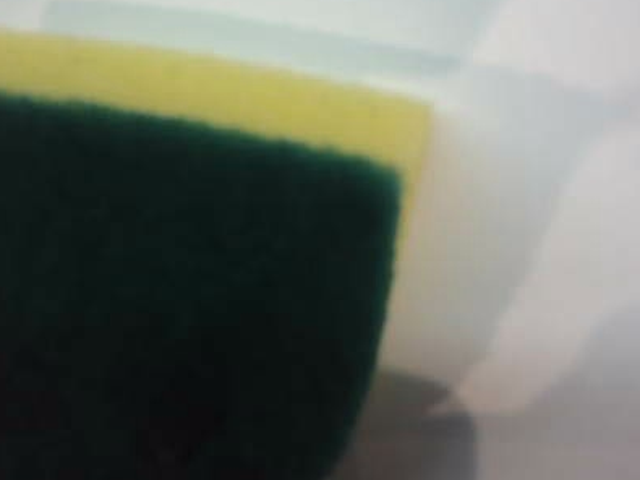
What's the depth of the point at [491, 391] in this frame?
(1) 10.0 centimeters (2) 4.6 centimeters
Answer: (1)
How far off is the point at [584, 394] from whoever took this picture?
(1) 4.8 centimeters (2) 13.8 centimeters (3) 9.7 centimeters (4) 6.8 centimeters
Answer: (3)
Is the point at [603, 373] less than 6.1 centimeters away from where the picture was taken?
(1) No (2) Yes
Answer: (1)
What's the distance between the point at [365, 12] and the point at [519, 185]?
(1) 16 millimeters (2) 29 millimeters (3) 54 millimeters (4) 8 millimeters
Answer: (2)
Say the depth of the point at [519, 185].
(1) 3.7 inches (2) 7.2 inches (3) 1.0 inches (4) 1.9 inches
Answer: (1)
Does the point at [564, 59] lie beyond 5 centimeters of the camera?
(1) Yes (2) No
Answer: (1)
